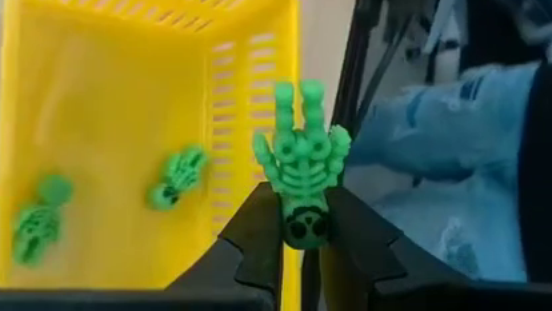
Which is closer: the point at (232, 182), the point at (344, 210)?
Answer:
point at (344, 210)
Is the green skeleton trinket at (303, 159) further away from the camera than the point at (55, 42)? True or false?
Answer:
False.
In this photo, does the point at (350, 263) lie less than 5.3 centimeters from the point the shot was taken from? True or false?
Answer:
False.
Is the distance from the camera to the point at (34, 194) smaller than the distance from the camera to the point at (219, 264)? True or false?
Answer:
False.
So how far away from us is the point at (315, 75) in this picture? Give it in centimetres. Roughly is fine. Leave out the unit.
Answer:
28
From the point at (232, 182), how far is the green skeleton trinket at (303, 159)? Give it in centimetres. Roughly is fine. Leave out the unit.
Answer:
11
